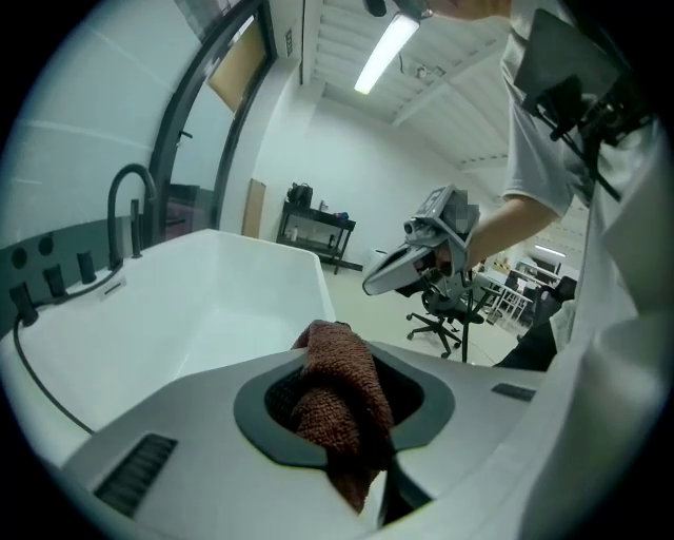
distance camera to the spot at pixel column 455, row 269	0.20 m
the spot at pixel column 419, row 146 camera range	1.92 m
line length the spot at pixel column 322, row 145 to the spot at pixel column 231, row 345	2.21 m
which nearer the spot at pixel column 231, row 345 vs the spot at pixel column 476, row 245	the spot at pixel column 476, row 245
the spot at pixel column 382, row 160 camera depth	1.91 m
